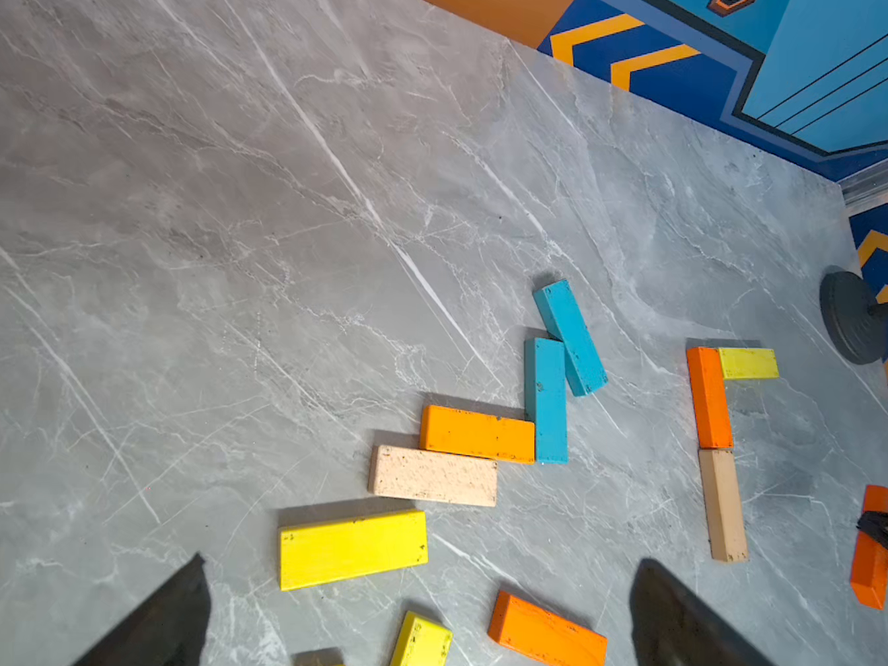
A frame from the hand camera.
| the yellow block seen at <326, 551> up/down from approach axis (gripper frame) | 5.1 in down. |
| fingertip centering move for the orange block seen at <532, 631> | 2.8 in to the right, then 8.2 in down. |
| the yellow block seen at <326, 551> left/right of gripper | Left. |
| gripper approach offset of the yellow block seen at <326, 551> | 4.4 in. |
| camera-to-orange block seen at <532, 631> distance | 11.6 in. |
